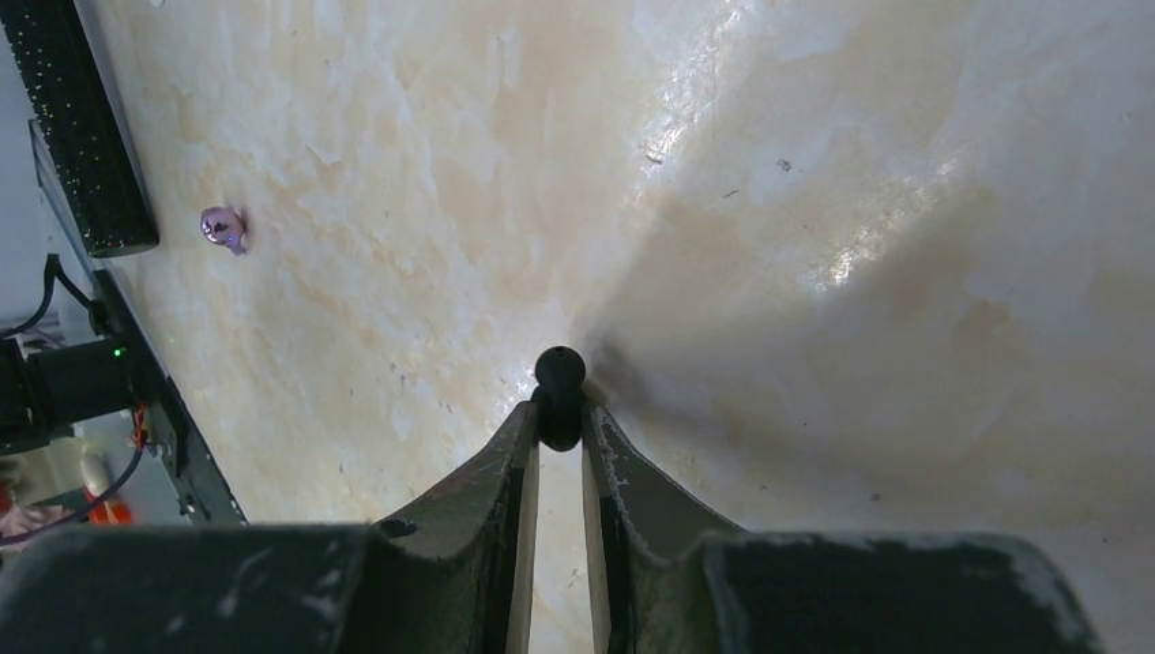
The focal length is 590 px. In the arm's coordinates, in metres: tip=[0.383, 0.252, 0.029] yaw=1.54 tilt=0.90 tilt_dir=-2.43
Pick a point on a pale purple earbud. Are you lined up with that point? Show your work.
Pale purple earbud: at (222, 224)
Spot straight below the gripper: (562, 412)
Error right in the image ≈ -0.226 m
Error up in the image ≈ 0.036 m
Image right, in the arm's axes = (cos(yaw), sin(yaw)) = (cos(1.54), sin(1.54)) = (0.031, 1.000)
Image up, in the arm's axes = (-sin(yaw), cos(yaw)) = (-1.000, 0.031)
Move = error right × image right + error up × image up = -0.226 × (0.031, 1.000) + 0.036 × (-1.000, 0.031) = (-0.043, -0.225) m
New position = tip + move = (0.383, 0.252) + (-0.043, -0.225) = (0.340, 0.027) m
Length of the move = √((-0.043)² + (-0.225)²) = 0.229 m
Lined up (within 0.02 m)? 0.229 ≥ 0.02, so no
